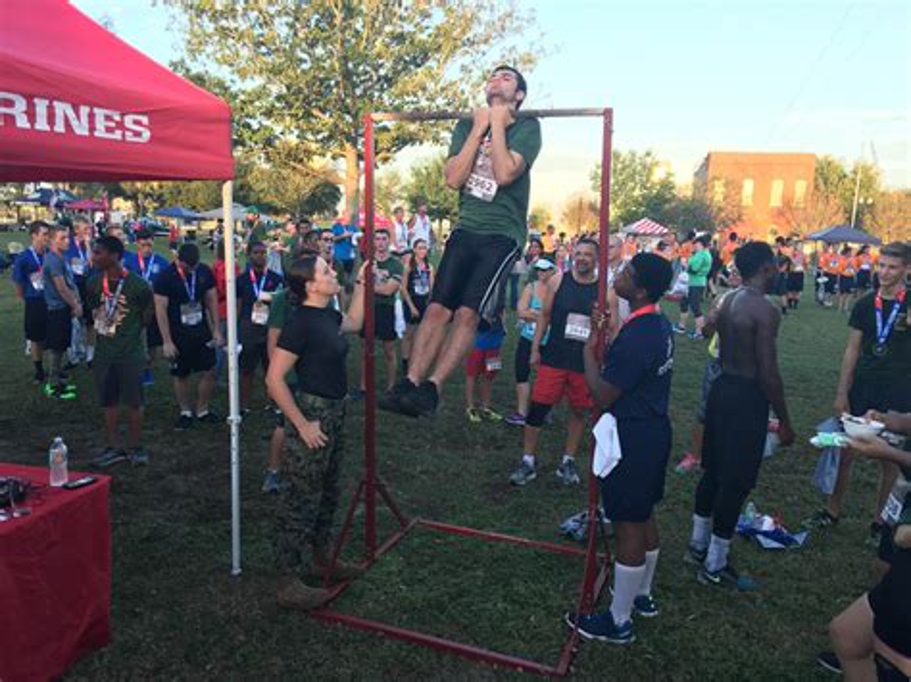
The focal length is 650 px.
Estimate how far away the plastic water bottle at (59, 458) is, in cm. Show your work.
Opposite edges: (56, 436), (58, 487)
Real size: about 26.7 cm
Size in pixels = sqrt((58 - 56)^2 + (487 - 436)^2) = 51 px
Distance from the camera = focal length * real size / size in pixels = 650 * 26.7 / 51 = 340.3 cm
